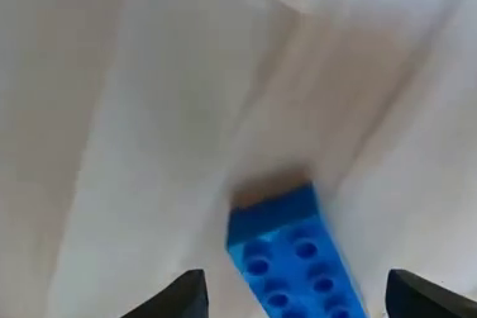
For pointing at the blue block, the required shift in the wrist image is down.
